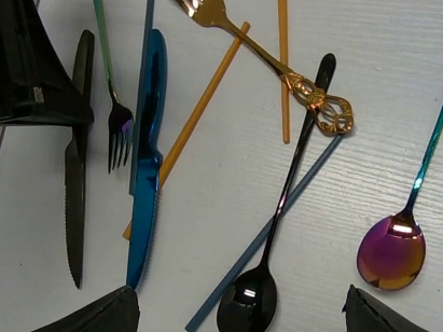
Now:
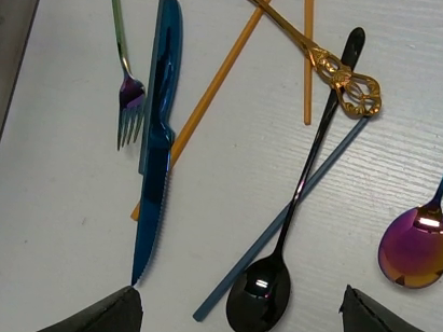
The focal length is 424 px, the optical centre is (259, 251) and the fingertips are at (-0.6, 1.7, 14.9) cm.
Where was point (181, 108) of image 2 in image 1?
[168, 131]
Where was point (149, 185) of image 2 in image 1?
[139, 205]
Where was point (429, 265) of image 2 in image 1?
[404, 269]
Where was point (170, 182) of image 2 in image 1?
[160, 201]
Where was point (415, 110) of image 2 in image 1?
[384, 127]
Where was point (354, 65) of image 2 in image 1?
[327, 87]
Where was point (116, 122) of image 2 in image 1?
[107, 146]
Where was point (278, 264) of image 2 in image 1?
[264, 274]
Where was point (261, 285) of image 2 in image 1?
[249, 294]
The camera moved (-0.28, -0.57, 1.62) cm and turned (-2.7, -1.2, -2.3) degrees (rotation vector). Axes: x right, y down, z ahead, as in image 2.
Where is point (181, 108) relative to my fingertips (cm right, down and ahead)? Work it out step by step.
In image 1: (168, 131)
Lens distortion: small
Without the rotation = (168, 131) rotated by (2.7, 1.2, 2.3) degrees = (181, 106)
Disparity in y = 106 - 108 = -2 px, too small to triangulate
Estimated depth ≈ 31.2 cm
Right of the camera = (x - centre x) × depth / focal length = (181 - 259) × 31.2 / 424 = -5.7 cm
Down from the camera = (y - centre y) × depth / focal length = (108 - 251) × 31.2 / 424 = -10.5 cm
From the fingertips = (right, down, depth) - fingertips = (-5.7, -10.5, 31.2) - (-0.6, 1.7, 14.9) = (-5.1, -12.2, 16.3) cm
Between the fingers? no
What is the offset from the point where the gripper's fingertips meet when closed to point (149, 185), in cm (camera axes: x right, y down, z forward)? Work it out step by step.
In image 1: (139, 205)
Lens distortion: small
Without the rotation = (139, 205) rotated by (2.7, 1.2, 2.3) degrees = (150, 180)
Disparity in y = 180 - 185 = -5 px, too small to triangulate
Estimated depth ≈ 30.9 cm
Right of the camera = (x - centre x) × depth / focal length = (149 - 259) × 30.9 / 424 = -8.0 cm
Down from the camera = (y - centre y) × depth / focal length = (185 - 251) × 30.9 / 424 = -4.8 cm
From the fingertips = (right, down, depth) - fingertips = (-8.0, -4.8, 30.9) - (-0.6, 1.7, 14.9) = (-7.4, -6.5, 16.0) cm
Between the fingers? no
